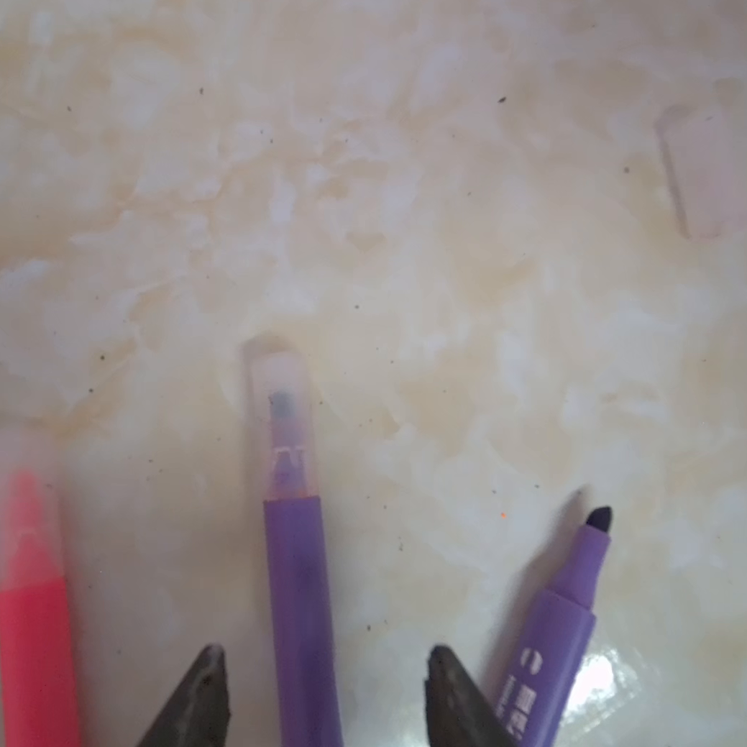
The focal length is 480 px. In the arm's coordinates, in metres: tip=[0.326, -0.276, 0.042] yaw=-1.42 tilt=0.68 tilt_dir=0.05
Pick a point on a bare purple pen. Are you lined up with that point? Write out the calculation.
Bare purple pen: pixel (558, 641)
Going straight down, the gripper lands at: (311, 642)
Offset right in the image ≈ 0.062 m
Offset up in the image ≈ -0.001 m
Image right, in the arm's axes = (cos(yaw), sin(yaw)) = (cos(-1.42), sin(-1.42)) = (0.150, -0.989)
Image up, in the arm's axes = (-sin(yaw), cos(yaw)) = (0.989, 0.150)
Move = offset right · image right + offset up · image up = 0.062 · (0.150, -0.989) + (-0.001) · (0.989, 0.150) = (0.008, -0.061) m
Goal = tip + move = (0.326, -0.276) + (0.008, -0.061) = (0.334, -0.337) m
Length of the move = √(0.008² + (-0.061)²) = 0.062 m
Lined up (within 0.02 m)? 0.062 ≥ 0.02, so no
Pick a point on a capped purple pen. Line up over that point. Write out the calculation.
Capped purple pen: pixel (300, 602)
Going straight down, the gripper lands at: (311, 642)
Offset right in the image ≈ -0.003 m
Offset up in the image ≈ 0.009 m
Image right, in the arm's axes = (cos(yaw), sin(yaw)) = (cos(-1.42), sin(-1.42)) = (0.150, -0.989)
Image up, in the arm's axes = (-sin(yaw), cos(yaw)) = (0.989, 0.150)
Move = offset right · image right + offset up · image up = -0.003 · (0.150, -0.989) + 0.009 · (0.989, 0.150) = (0.008, 0.004) m
Goal = tip + move = (0.326, -0.276) + (0.008, 0.004) = (0.334, -0.272) m
Length of the move = √(0.008² + 0.004²) = 0.009 m
Lined up already (within 0.02 m)? 0.009 < 0.02, so yes
